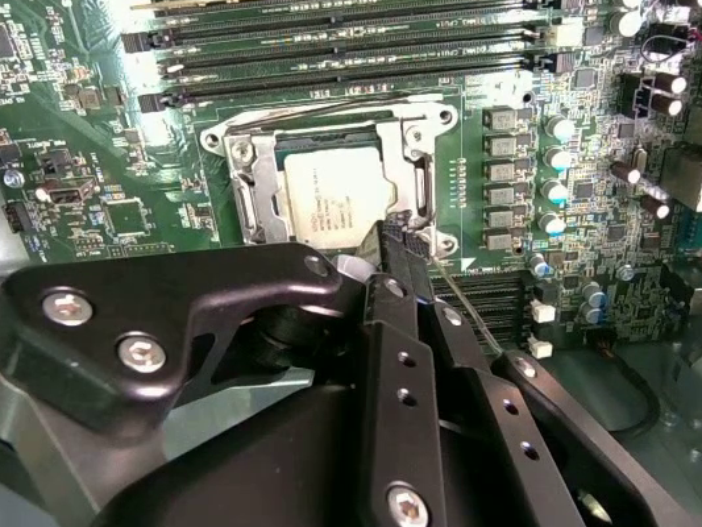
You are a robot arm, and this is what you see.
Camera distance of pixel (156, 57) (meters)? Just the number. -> 0.197
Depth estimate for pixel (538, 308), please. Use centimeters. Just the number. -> 22.7
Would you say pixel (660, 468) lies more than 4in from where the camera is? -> Yes.
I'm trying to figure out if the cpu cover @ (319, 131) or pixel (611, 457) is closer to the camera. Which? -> pixel (611, 457)
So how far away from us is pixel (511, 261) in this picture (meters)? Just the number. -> 0.237
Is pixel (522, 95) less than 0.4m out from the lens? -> Yes.
